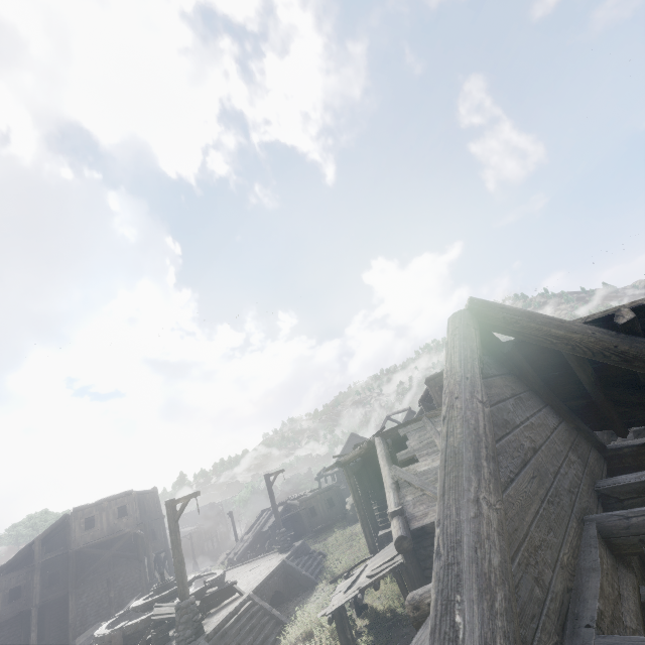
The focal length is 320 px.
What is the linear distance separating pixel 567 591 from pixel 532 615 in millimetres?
853

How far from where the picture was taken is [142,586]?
28094mm

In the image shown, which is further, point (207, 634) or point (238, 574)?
point (238, 574)

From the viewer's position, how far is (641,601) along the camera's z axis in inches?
145

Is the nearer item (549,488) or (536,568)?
(536,568)

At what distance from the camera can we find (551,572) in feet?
9.16

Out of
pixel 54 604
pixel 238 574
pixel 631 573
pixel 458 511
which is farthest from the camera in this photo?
pixel 54 604

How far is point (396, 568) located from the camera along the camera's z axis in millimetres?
10094

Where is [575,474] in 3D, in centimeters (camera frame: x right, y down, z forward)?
(378, 226, 481)

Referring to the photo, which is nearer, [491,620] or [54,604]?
[491,620]

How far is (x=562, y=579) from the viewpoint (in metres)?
2.85

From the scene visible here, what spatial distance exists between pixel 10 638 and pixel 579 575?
4264cm

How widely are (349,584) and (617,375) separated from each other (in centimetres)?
1068

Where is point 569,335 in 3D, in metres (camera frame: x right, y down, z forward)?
(3.48, 0.18, 4.54)

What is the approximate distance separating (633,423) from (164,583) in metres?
21.6

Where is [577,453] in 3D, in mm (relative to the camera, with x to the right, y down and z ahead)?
(4400, 2248, 5555)

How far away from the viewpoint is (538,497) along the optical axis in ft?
11.4

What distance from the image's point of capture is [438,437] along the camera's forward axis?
44.8 feet

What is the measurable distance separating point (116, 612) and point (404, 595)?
29.9 metres

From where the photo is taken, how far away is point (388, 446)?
15961mm

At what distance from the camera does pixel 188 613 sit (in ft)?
39.1

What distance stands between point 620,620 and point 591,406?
4.56 metres

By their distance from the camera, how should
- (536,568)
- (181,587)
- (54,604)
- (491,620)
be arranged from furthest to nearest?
(54,604) > (181,587) > (536,568) > (491,620)
